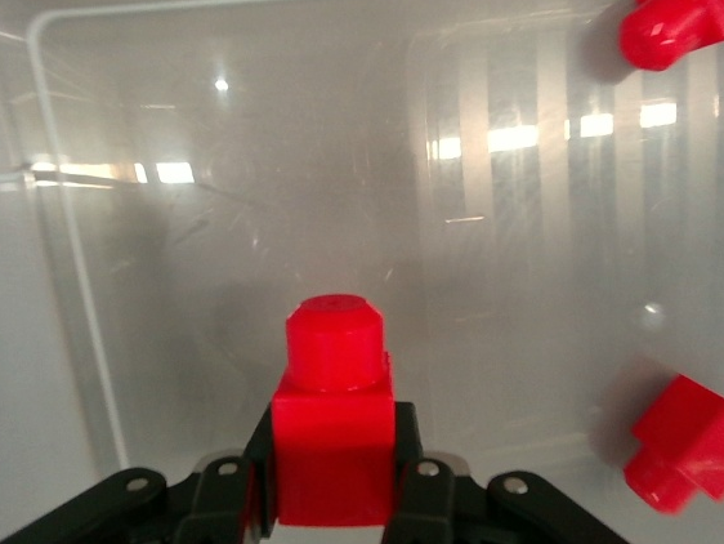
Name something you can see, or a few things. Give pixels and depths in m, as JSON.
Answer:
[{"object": "red block", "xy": [334, 427], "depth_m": 0.128}]

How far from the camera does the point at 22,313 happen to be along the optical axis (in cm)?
20.5

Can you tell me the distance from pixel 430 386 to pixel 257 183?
116mm

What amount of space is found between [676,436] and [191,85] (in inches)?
9.98

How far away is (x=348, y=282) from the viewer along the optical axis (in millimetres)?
212

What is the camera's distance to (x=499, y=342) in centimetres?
22.4

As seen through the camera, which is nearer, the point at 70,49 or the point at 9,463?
the point at 70,49

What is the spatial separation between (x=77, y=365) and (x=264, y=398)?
0.259 feet

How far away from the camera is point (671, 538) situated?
253 millimetres

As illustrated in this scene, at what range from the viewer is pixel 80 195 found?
0.650ft

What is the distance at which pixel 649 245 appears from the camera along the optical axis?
0.730ft

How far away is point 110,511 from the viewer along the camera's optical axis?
10.4cm

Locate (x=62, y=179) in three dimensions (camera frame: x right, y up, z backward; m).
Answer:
(-0.118, 0.036, -0.197)

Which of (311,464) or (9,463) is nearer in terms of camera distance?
(311,464)

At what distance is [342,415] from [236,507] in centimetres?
3.4

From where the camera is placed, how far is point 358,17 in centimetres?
19.3

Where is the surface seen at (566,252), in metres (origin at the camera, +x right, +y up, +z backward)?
(0.091, 0.009, -0.219)

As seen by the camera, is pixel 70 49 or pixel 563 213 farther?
pixel 563 213
